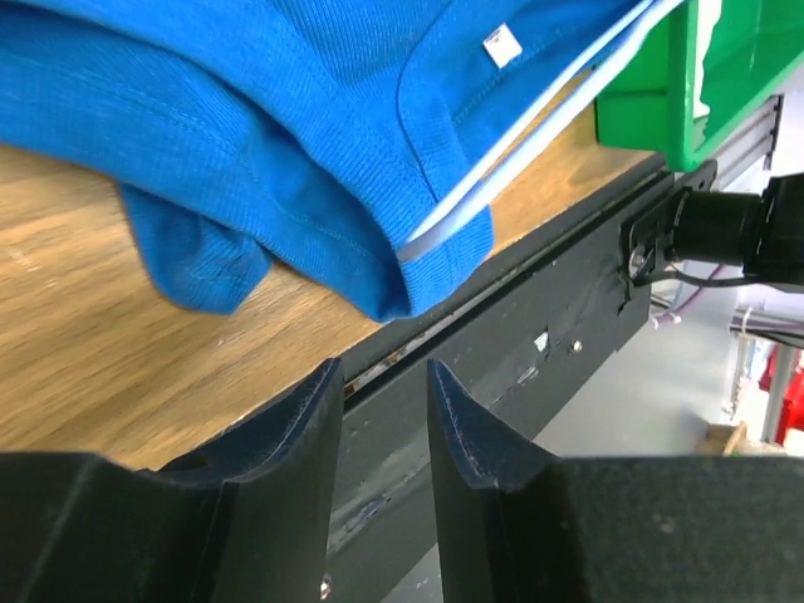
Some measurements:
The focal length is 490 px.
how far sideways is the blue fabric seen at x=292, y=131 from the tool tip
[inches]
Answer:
My estimate is 1.1 inches to the left.
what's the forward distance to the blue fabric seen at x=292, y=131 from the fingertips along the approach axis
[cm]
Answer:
5.5 centimeters along the approach axis.
